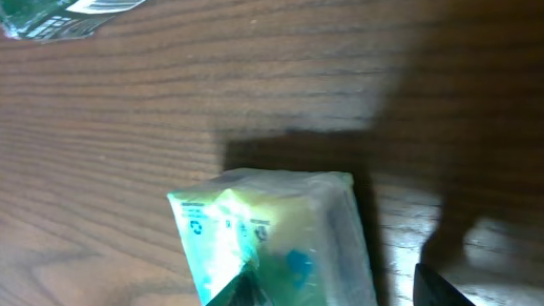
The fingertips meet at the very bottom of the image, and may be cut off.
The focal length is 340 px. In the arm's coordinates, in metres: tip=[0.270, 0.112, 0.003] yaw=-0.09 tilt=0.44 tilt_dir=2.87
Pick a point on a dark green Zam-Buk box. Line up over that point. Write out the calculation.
Dark green Zam-Buk box: at (45, 13)
Spot straight below the gripper: (322, 299)
Gap right in the image ≈ -0.079 m
Gap up in the image ≈ 0.075 m
Image right, in the arm's axes = (cos(yaw), sin(yaw)) = (cos(-0.09), sin(-0.09)) = (0.996, -0.090)
Image up, in the arm's axes = (-sin(yaw), cos(yaw)) = (0.090, 0.996)
Move = gap right · image right + gap up · image up = -0.079 · (0.996, -0.090) + 0.075 · (0.090, 0.996) = (-0.072, 0.082) m
Goal = tip + move = (0.270, 0.112) + (-0.072, 0.082) = (0.198, 0.194) m
Length of the move = √((-0.072)² + 0.082²) = 0.109 m
Lined up to begin with (within 0.02 m)? 0.109 ≥ 0.02, so no
